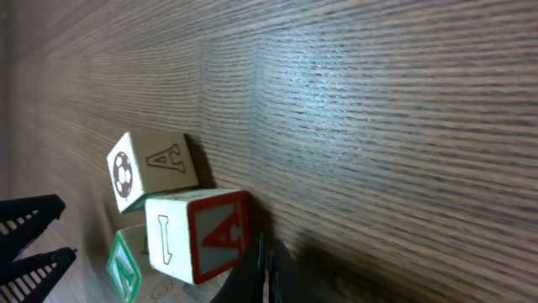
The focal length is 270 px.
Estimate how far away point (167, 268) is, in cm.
10.1
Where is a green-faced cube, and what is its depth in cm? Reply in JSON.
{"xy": [143, 285], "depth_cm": 11.9}
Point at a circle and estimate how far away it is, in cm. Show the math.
Position in the image: (122, 172)
Endpoints: (120, 151), (124, 197)
Size in pixels = √((124 − 120)² + (197 − 151)²) = 46 px
True size ≈ 2.1 cm
Distance = focal length × true size / size in pixels = 270 × 2.1 / 46 = 12.3 cm
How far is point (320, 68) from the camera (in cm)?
9.2
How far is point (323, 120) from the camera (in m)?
0.092
